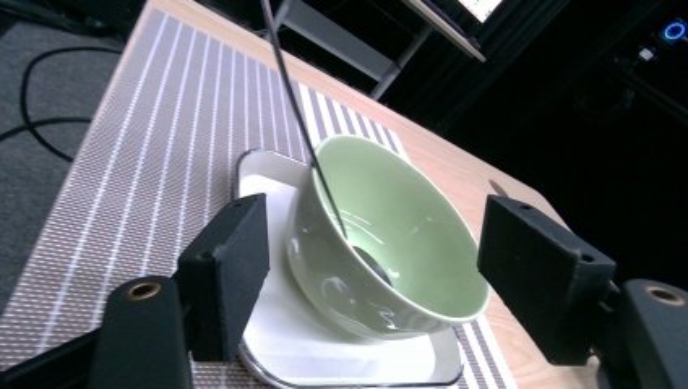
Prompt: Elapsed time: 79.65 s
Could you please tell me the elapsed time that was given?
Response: 79.65 s

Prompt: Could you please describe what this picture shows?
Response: A pale green bowl with a thin dark-handled utensil in it rests on a white tray over a striped mat on a wooden table, framed by two black gripper fingers.

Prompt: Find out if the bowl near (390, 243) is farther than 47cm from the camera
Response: No.

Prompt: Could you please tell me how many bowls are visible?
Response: One bowl

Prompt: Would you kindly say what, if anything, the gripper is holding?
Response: Nothing; it appears to be empty

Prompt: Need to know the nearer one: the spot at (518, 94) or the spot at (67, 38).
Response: The spot at (67, 38), I think.

